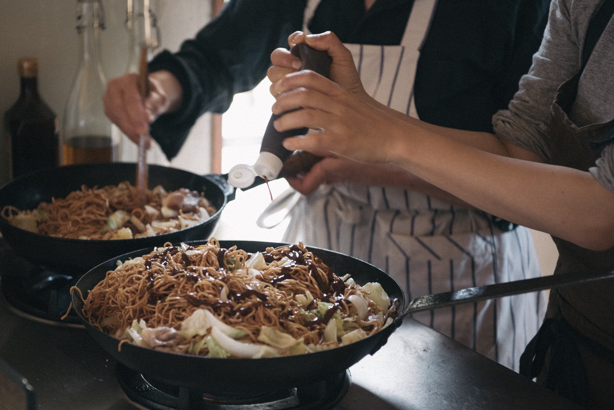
the dark glass bottle @ <31, 126> longest visible dimension (metres) = 0.19
gripper opening for the dark glass bottle @ <31, 126> (metres) = 0.09
the cooking chopstick @ <142, 137> width estimate (metres) = 0.01
